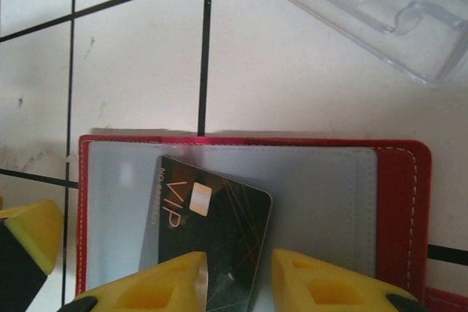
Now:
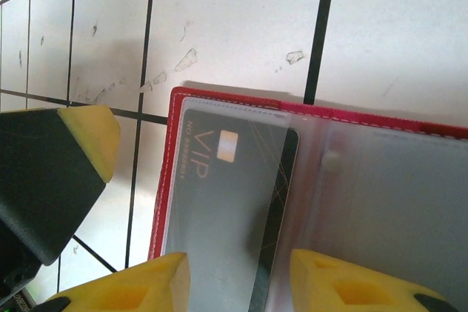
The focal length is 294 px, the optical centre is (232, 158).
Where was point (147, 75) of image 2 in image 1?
[72, 146]
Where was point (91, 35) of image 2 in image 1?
[16, 107]
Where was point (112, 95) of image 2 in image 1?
[40, 163]
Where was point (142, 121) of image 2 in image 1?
[70, 189]
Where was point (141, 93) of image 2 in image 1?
[67, 162]
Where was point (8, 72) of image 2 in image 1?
out of view
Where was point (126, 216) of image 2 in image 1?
[60, 279]
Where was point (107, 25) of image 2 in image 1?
[31, 100]
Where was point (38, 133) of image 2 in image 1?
out of view
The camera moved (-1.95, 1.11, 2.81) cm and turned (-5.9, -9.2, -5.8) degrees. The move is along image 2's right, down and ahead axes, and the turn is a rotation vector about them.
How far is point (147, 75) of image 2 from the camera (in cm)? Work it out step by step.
Same point in image 1: (72, 146)
Lens distortion: small
With the camera's turn undone = (72, 146) rotated by (5.9, 9.2, 5.8) degrees = (131, 104)
Shift in y = 104 - 75 = 29 px
Pixels from centre = 104 - 158 = -54 px
Depth = (focal length * move down - pixels from centre * move ahead) / shift = (294 * 1.11 - (-54) * 2.81) / 29 = (326.34 - (-151.74)) / 29 = 478.08 / 29 = 16.5 cm
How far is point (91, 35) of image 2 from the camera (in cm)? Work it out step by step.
Same point in image 1: (16, 107)
Lens distortion: small
With the camera's turn undone = (16, 107) rotated by (5.9, 9.2, 5.8) degrees = (84, 64)
Shift in y = 64 - 35 = 29 px
Pixels from centre = 64 - 158 = -94 px
Depth = (focal length * move down - pixels from centre * move ahead) / shift = (294 * 1.11 - (-94) * 2.81) / 29 = (326.34 - (-264.14)) / 29 = 590.48 / 29 = 20.4 cm
